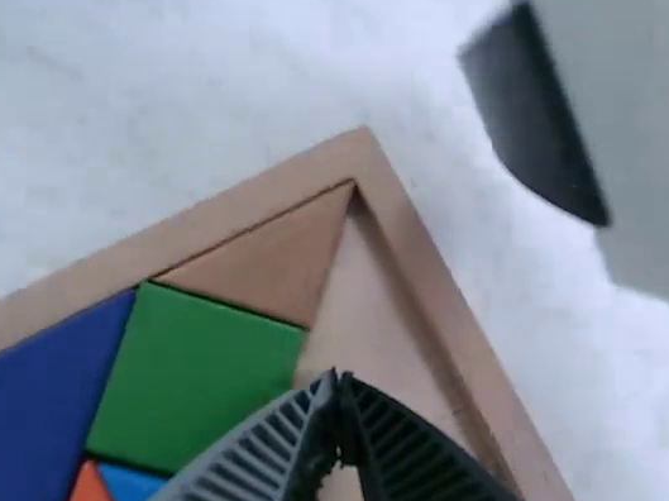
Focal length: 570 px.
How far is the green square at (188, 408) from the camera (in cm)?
11.8
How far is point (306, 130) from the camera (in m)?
0.144
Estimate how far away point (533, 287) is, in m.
0.144
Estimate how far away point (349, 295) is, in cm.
13.7
